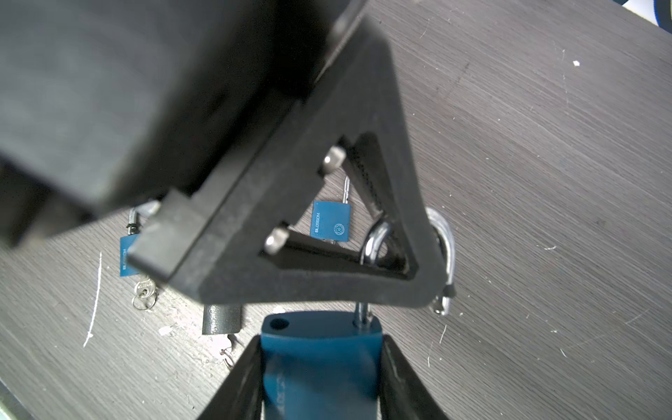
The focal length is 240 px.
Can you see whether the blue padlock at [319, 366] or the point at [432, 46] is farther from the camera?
It would be the point at [432, 46].
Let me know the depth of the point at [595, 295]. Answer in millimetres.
The camera is 224 mm from the point at [595, 295].
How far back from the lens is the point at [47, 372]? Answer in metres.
About 0.212 m from the camera.
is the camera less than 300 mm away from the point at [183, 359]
yep
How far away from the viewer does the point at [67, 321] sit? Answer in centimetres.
Somewhere near 22.0 cm.
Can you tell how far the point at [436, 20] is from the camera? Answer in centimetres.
About 28.3 cm.
